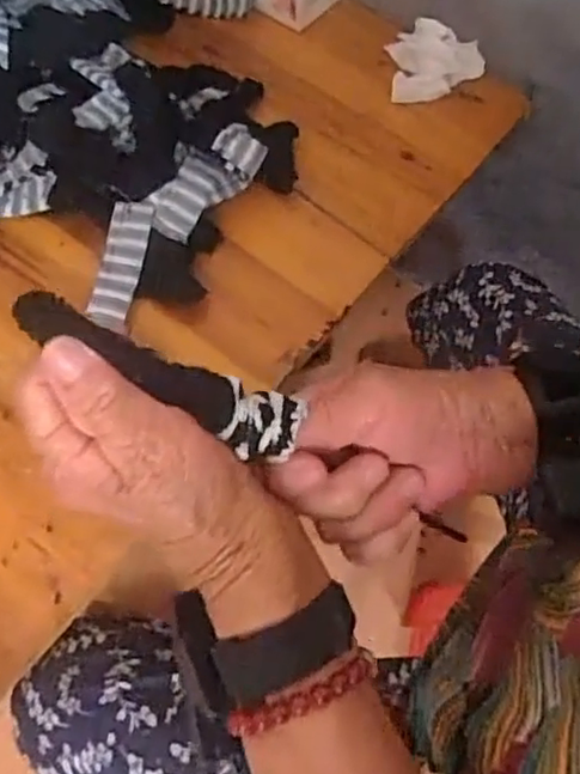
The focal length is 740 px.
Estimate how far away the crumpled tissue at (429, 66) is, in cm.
81.6
